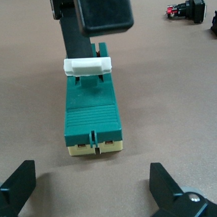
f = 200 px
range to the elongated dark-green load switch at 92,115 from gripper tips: 0.049 m
